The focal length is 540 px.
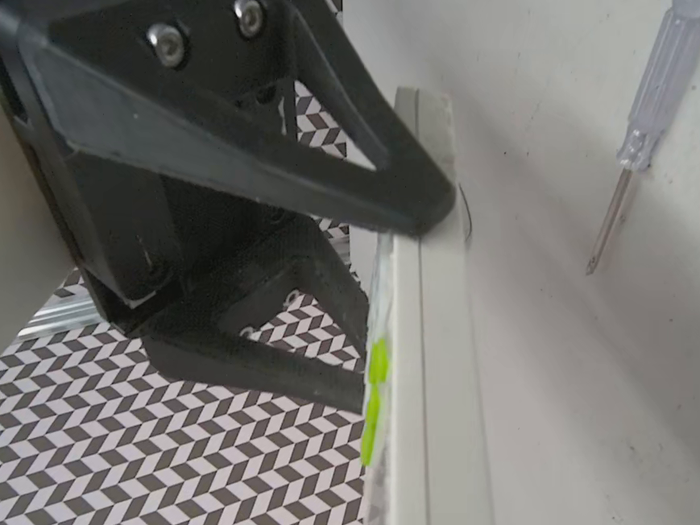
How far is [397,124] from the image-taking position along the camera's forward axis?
11.4cm

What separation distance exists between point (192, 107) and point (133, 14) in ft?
0.07

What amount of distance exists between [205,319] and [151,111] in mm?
66

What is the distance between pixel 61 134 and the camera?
0.12m

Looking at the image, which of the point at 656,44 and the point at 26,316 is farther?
the point at 656,44

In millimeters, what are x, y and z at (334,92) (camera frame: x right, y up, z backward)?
(-2, 34, -122)

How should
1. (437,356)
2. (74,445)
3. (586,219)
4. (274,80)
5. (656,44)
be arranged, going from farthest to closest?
(74,445) → (586,219) → (656,44) → (274,80) → (437,356)

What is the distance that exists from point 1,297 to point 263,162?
7.7cm

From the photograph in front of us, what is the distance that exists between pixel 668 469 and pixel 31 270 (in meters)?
0.30

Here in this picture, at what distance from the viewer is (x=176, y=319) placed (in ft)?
0.51

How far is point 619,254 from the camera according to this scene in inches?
11.16

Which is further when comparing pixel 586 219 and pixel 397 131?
pixel 586 219

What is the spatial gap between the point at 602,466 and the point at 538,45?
0.25 meters

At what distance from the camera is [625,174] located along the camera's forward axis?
26.8 cm

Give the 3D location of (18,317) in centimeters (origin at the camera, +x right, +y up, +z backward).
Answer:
(-7.8, -1.4, -14.1)

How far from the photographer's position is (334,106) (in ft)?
0.40

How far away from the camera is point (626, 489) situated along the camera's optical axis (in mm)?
313

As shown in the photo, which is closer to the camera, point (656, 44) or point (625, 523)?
point (656, 44)

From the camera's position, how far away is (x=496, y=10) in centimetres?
35.7

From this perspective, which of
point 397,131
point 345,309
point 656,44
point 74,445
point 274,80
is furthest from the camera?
point 74,445

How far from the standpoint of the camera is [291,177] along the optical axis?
0.341ft

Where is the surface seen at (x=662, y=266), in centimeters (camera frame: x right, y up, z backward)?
(15.8, -0.2, -25.6)

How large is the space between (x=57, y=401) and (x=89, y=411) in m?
0.05
